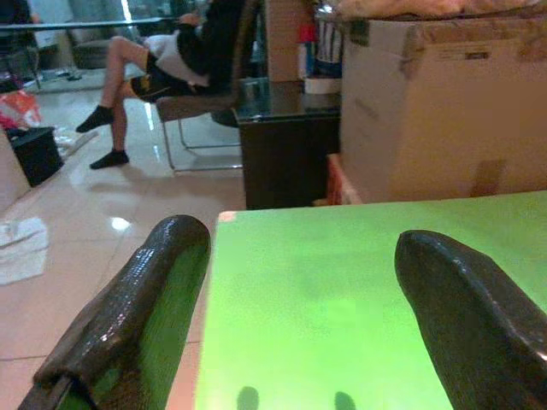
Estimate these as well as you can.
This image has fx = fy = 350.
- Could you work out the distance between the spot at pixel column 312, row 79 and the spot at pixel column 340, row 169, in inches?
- 13.7 inches
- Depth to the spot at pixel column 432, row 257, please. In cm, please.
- 8.5 centimeters
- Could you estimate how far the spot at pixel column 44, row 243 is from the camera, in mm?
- 1334 millimeters
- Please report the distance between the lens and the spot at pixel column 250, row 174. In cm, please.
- 94.6 centimeters
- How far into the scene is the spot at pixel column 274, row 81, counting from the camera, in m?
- 1.209 meters
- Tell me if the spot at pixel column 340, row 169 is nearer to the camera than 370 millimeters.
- no
